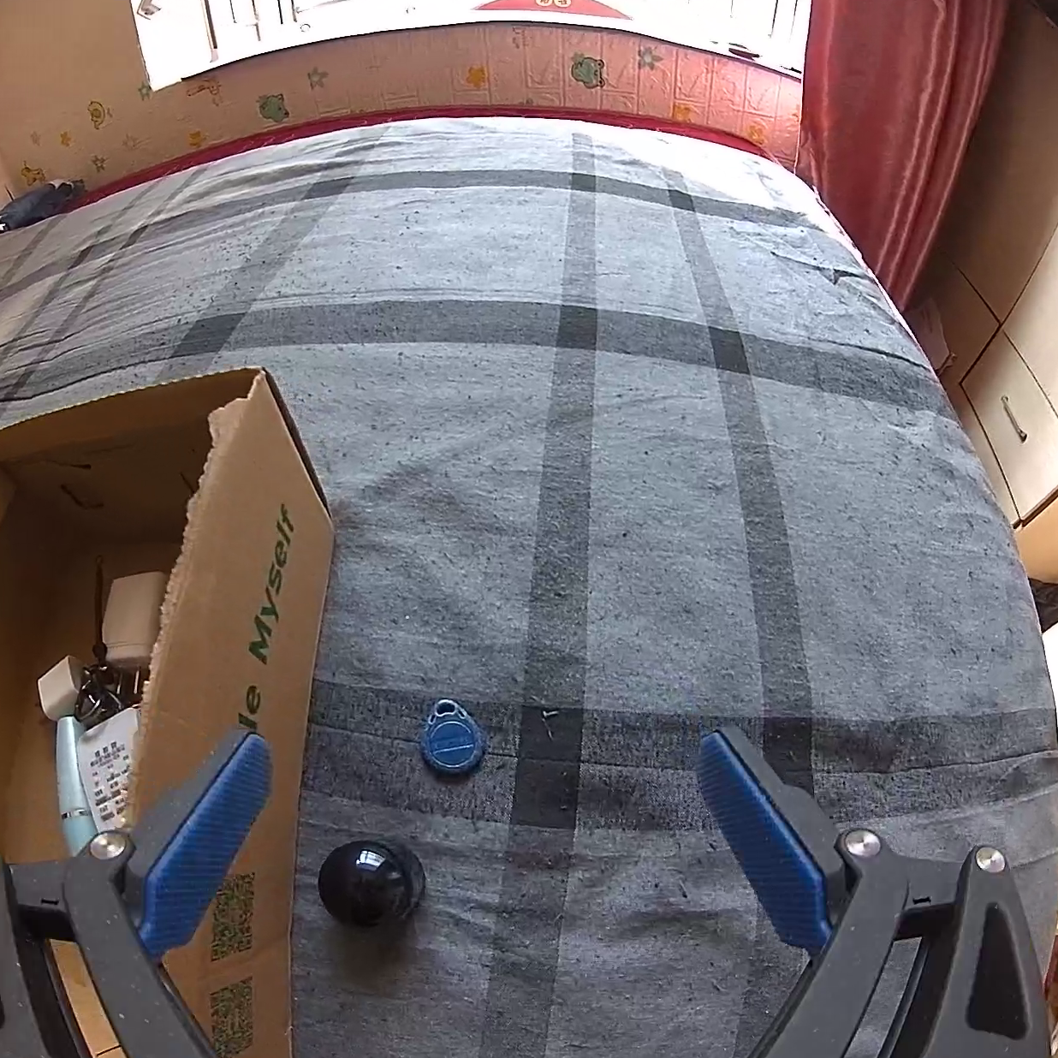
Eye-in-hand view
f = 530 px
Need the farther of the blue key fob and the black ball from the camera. blue key fob
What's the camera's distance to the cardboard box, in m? 0.177
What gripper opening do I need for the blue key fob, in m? 0.032
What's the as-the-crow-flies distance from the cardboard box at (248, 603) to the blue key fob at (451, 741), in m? 0.105
